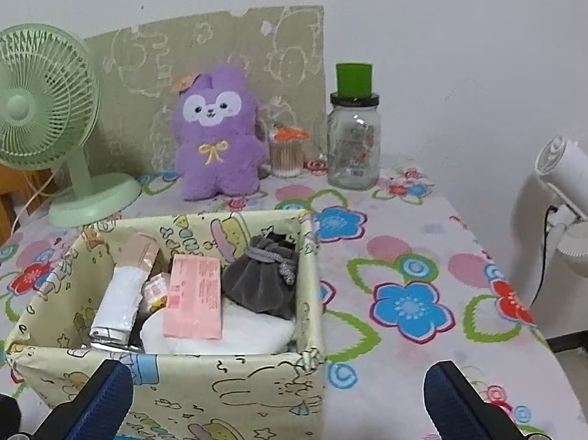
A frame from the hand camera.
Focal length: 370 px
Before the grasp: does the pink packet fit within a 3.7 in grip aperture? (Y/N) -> Y
